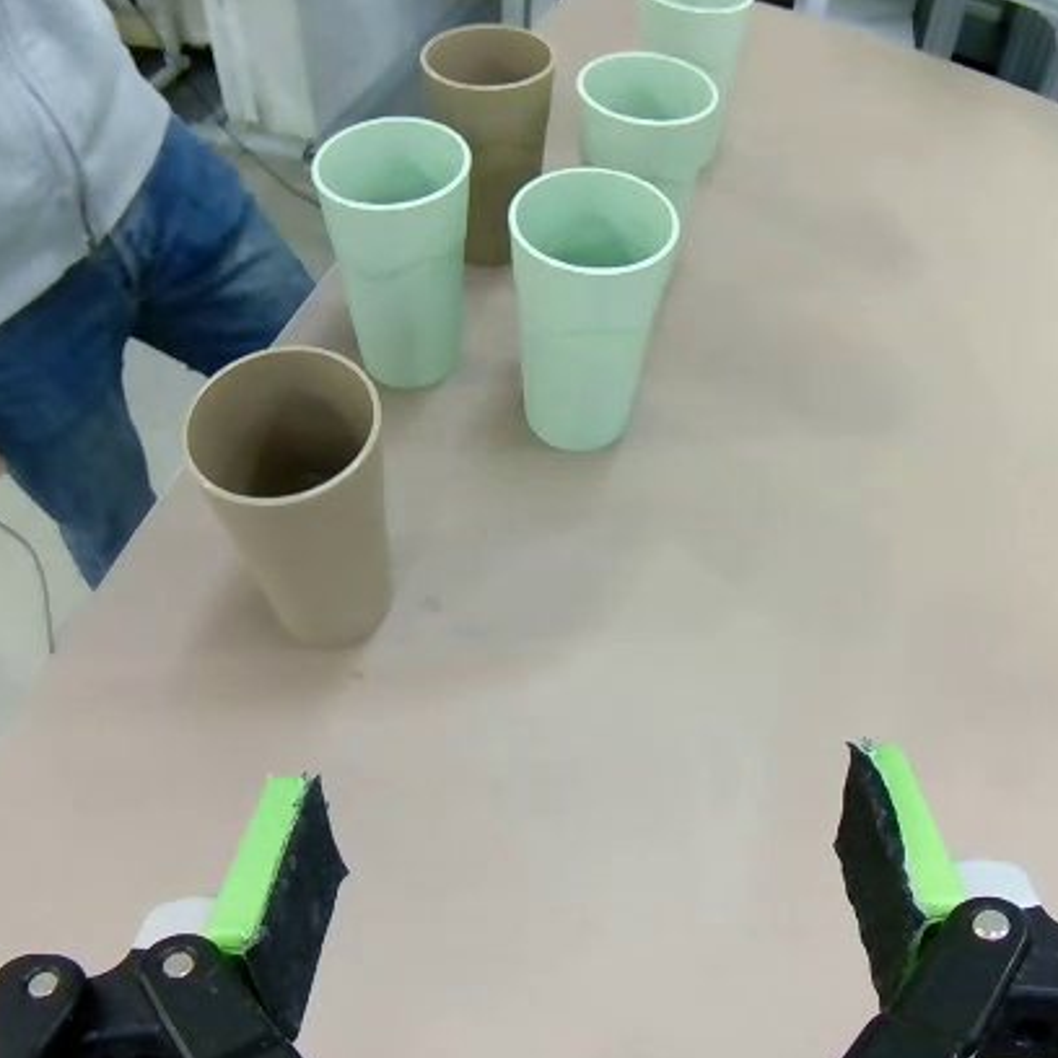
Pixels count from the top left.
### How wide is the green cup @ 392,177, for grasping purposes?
Approx. 7.3 cm

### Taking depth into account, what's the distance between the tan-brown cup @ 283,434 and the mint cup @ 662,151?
Approx. 29.3 cm

